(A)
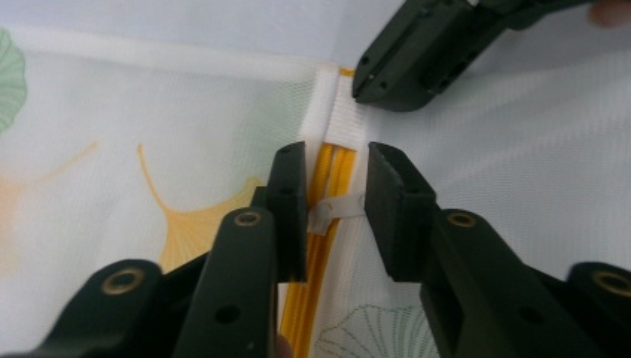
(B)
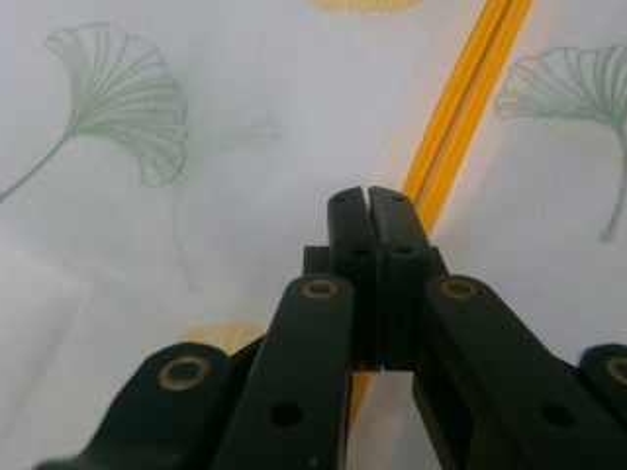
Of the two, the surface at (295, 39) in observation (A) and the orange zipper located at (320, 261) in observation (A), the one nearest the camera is the orange zipper located at (320, 261) in observation (A).
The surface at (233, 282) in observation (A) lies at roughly 52mm from the camera.
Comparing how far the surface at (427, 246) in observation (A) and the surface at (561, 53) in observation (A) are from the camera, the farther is the surface at (561, 53) in observation (A).
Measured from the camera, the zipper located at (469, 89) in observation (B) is 118mm away.
